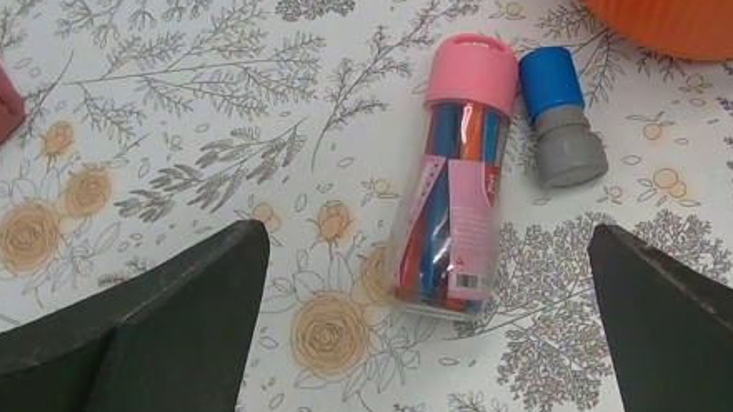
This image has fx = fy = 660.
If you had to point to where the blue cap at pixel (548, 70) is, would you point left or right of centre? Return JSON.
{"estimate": "right"}

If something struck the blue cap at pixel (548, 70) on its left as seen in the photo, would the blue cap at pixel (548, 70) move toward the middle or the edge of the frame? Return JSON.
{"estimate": "the edge"}

